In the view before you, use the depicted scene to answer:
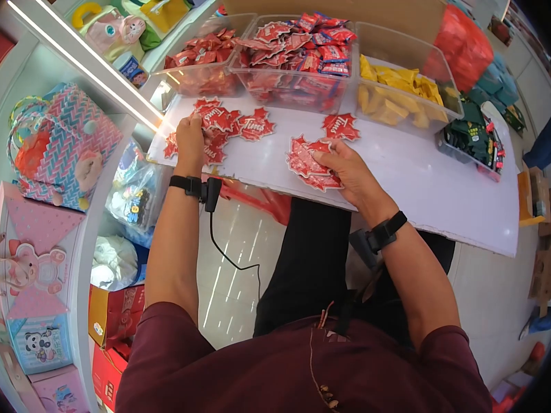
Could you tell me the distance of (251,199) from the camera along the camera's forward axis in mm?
779

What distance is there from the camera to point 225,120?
0.452 metres

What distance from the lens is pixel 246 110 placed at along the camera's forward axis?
1.633ft

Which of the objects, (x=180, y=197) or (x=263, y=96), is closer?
(x=180, y=197)

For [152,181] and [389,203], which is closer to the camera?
[389,203]

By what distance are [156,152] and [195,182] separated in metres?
0.250

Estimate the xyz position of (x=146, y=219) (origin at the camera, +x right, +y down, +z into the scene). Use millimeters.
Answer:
(-412, 44, 587)

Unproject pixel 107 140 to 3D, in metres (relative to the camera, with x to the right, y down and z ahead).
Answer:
(-0.385, -0.153, 0.357)

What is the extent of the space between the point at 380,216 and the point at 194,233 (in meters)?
0.321

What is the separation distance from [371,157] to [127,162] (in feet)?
2.263

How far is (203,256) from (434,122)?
1235 mm

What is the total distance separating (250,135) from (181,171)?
0.640 ft

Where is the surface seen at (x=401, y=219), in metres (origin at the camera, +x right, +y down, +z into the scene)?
(0.202, 0.021, 0.295)

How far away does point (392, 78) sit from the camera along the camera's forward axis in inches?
14.62

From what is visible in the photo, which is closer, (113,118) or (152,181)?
(113,118)

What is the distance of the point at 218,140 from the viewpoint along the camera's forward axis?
483mm

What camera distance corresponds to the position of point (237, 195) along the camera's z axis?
0.790 m

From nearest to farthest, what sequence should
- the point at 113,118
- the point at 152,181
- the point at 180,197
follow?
the point at 180,197 < the point at 113,118 < the point at 152,181

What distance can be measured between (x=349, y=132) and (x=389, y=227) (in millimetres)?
244

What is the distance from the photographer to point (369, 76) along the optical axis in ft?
1.195

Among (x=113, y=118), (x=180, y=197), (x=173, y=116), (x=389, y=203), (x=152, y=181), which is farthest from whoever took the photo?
(x=152, y=181)

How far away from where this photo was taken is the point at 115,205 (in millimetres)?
546

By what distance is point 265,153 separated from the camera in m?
0.470
